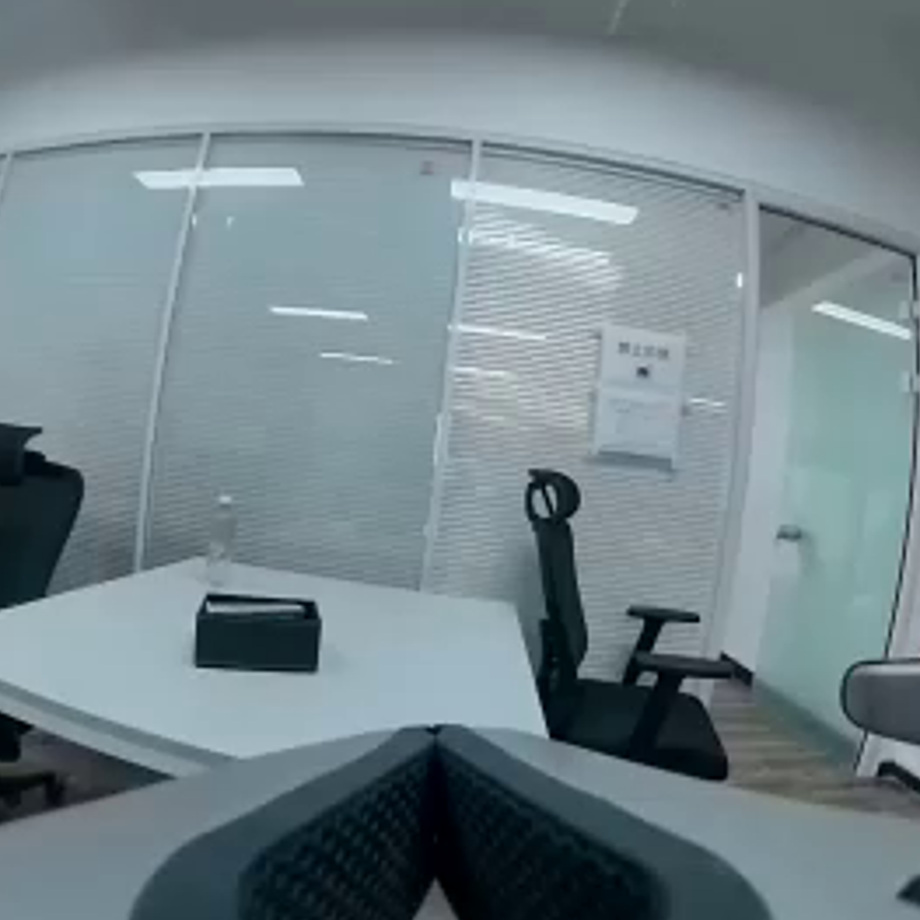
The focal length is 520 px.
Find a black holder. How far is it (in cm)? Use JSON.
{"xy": [281, 641], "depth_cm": 81.2}
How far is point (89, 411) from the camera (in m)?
1.875
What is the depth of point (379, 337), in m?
1.815
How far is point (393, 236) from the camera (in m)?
1.817
